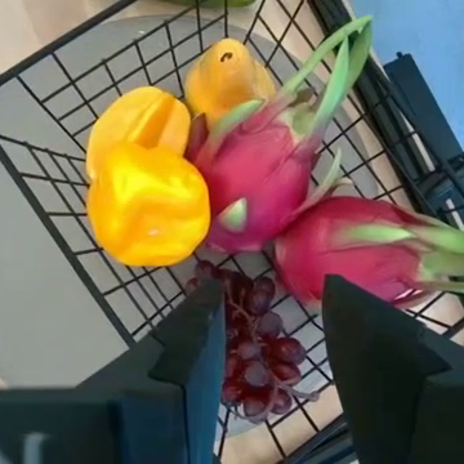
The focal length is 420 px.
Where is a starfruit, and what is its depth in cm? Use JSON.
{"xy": [133, 119], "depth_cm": 31.8}
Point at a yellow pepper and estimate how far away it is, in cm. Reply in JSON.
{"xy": [146, 199], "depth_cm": 24.1}
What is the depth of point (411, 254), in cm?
25.7
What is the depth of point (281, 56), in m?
0.378
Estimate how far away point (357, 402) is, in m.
0.081
